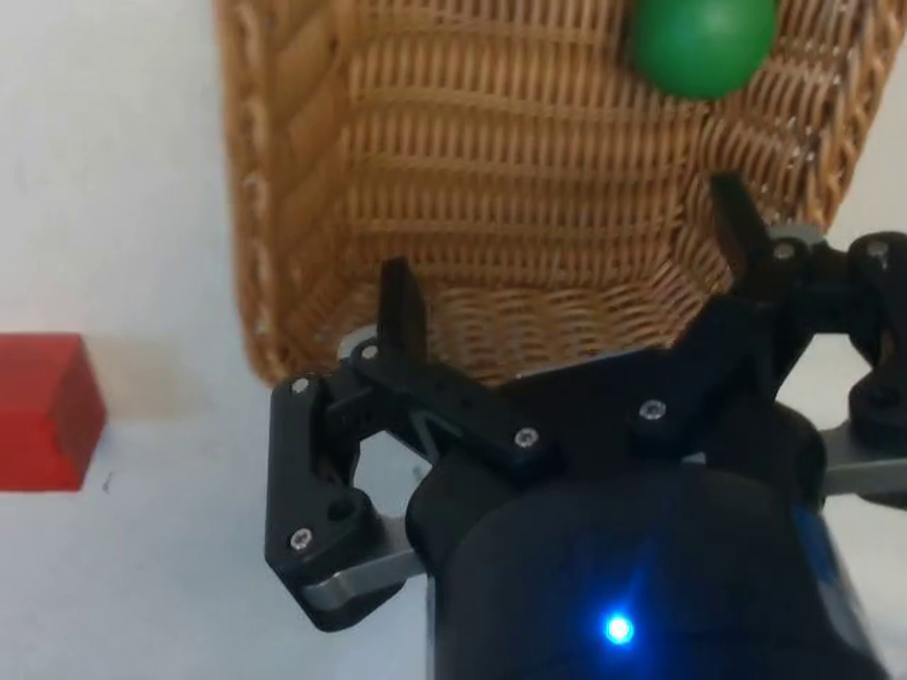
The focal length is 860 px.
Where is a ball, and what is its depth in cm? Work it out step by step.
Pixel: (702, 44)
Endpoints: (628, 50), (771, 50)
Apparent size = 771 − 628 = 143 px
Physical size ≈ 4.3 cm
Depth = focal length × physical size ÷ apparent size = 860 × 4.3 ÷ 143 = 25.9 cm
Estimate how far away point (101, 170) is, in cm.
32.4
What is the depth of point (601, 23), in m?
0.282
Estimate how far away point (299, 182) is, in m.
0.281
